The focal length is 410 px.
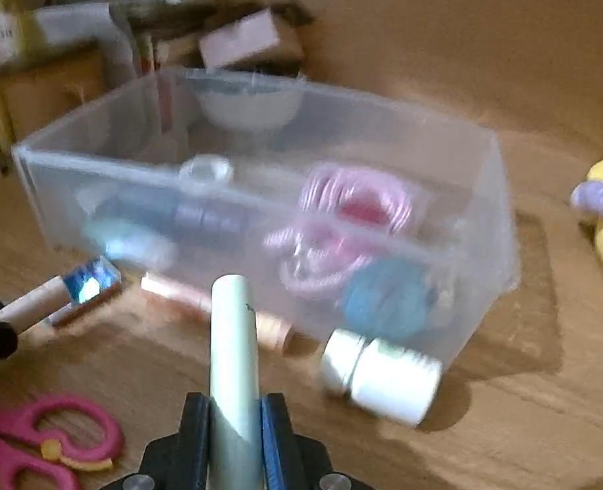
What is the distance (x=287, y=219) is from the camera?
15.1 centimetres

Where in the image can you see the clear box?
(495,213)

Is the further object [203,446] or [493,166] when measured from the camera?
[493,166]

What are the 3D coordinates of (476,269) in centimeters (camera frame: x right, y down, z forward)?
(6.3, 0.7, 13.5)

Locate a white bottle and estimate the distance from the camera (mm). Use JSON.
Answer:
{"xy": [383, 374], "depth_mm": 152}

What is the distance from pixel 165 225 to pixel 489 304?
0.143 meters

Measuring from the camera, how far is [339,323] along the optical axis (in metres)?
0.177

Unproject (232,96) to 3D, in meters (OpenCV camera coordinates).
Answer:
(-0.049, -0.116, 0.298)

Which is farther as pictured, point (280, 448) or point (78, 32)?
point (78, 32)

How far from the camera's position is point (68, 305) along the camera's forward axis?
188mm

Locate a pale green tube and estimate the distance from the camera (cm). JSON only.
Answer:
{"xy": [235, 371], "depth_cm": 11.2}

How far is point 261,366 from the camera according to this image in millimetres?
180

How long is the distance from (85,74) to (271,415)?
11.21 inches

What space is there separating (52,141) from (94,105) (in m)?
0.042

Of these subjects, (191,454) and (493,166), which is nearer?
(191,454)

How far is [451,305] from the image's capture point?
146 millimetres

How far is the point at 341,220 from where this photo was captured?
0.147 meters

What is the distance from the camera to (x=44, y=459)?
12.2 cm

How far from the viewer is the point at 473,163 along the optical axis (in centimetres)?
25.8

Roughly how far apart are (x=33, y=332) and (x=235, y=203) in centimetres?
13.4
